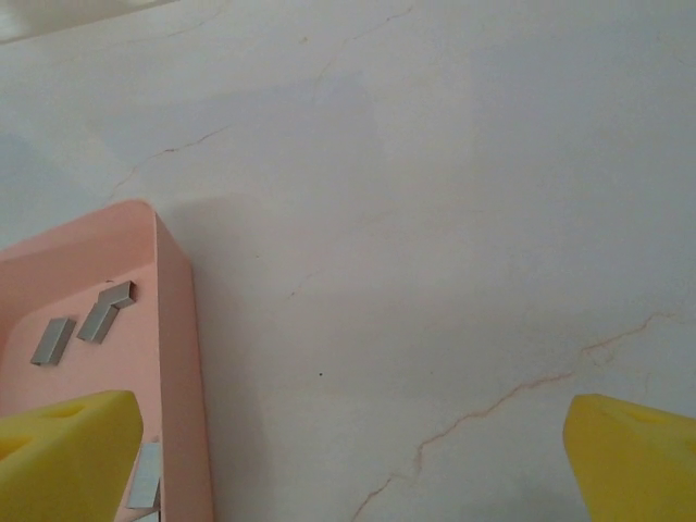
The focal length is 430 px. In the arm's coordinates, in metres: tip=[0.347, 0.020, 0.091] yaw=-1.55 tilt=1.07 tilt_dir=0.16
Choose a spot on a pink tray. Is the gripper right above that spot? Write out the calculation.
Pink tray: pixel (54, 274)
Where the gripper would land: (402, 465)
Offset right in the picture: about -0.184 m
Offset up in the picture: about 0.097 m
Picture right, in the arm's axes = (cos(yaw), sin(yaw)) = (cos(-1.55), sin(-1.55)) = (0.021, -1.000)
Picture up, in the arm's axes = (-sin(yaw), cos(yaw)) = (1.000, 0.021)
Move = offset right * picture right + offset up * picture up = -0.184 * (0.021, -1.000) + 0.097 * (1.000, 0.021) = (0.093, 0.186) m
Target = tip + move = (0.347, 0.020) + (0.093, 0.186) = (0.440, 0.206) m
Distance to move = sqrt(0.093^2 + 0.186^2) = 0.208 m
Lined up (within 0.02 m)? 0.208 >= 0.02, so no
